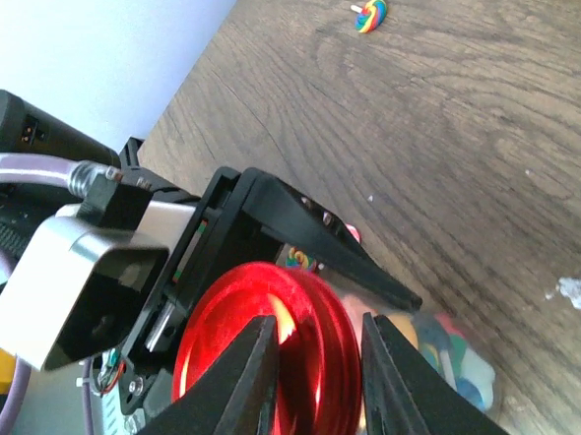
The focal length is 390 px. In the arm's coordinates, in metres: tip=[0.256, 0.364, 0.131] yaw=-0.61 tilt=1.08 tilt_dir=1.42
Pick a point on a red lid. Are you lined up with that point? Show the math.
Red lid: at (320, 373)
Going straight down, the gripper lands at: (319, 337)
Offset right in the picture ≈ 0.001 m
Offset up in the picture ≈ -0.009 m
Picture right, in the arm's axes = (cos(yaw), sin(yaw)) = (cos(-0.61), sin(-0.61)) = (0.820, -0.573)
Picture up, in the arm's axes = (-sin(yaw), cos(yaw)) = (0.573, 0.820)
Move = offset right * picture right + offset up * picture up = 0.001 * (0.820, -0.573) + (-0.009) * (0.573, 0.820) = (-0.004, -0.008) m
Target = tip + move = (0.256, 0.364) + (-0.004, -0.008) = (0.252, 0.356) m
Length of the move = sqrt((-0.004)^2 + (-0.008)^2) = 0.009 m
Lined up (within 0.02 m)? 0.009 < 0.02, so yes
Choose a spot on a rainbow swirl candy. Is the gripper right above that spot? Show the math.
Rainbow swirl candy: at (372, 14)
Going straight down, the gripper lands at: (319, 337)
Offset right in the picture ≈ -0.030 m (measured in the arm's xy plane; from this camera angle, the point appears right of the landing spot)
Offset up in the picture ≈ 0.250 m
Picture right, in the arm's axes = (cos(yaw), sin(yaw)) = (cos(-0.61), sin(-0.61)) = (0.820, -0.573)
Picture up, in the arm's axes = (-sin(yaw), cos(yaw)) = (0.573, 0.820)
Move = offset right * picture right + offset up * picture up = -0.030 * (0.820, -0.573) + 0.250 * (0.573, 0.820) = (0.119, 0.222) m
Target = tip + move = (0.256, 0.364) + (0.119, 0.222) = (0.375, 0.586) m
Length of the move = sqrt(0.119^2 + 0.222^2) = 0.252 m
Lined up (within 0.02 m)? 0.252 >= 0.02, so no
